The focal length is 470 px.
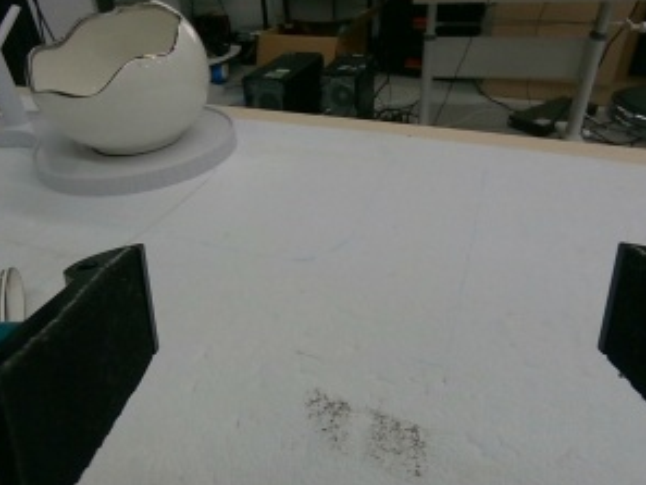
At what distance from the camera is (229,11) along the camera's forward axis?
3190mm

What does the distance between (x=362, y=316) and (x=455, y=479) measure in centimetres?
8.8

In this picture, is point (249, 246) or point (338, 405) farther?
point (249, 246)

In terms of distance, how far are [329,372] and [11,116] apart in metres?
0.423

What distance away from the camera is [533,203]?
318 mm

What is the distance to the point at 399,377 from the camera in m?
0.203

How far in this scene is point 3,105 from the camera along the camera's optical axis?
44.3cm

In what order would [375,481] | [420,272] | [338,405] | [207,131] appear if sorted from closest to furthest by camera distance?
[375,481] → [338,405] → [420,272] → [207,131]

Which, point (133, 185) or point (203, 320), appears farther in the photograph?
point (133, 185)

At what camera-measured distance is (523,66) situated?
5.989 feet

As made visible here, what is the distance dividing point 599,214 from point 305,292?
201 mm

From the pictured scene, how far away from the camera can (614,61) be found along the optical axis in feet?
7.026

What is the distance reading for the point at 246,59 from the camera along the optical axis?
122.57 inches

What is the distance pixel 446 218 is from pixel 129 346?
25.5 cm

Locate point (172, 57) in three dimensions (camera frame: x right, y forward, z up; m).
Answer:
(-0.107, 0.338, 0.132)

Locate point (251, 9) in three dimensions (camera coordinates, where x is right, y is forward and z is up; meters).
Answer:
(-0.481, 3.165, 1.563)

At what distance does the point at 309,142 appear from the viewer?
0.419 meters

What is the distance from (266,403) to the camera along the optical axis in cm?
19.5

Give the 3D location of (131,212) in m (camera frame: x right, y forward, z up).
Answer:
(-0.134, 0.331, 0.021)

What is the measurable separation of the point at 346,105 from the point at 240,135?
4.685 feet

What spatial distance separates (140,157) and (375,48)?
2.736m

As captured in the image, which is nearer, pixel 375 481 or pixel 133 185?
pixel 375 481

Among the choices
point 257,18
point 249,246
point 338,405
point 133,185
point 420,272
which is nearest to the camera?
point 338,405
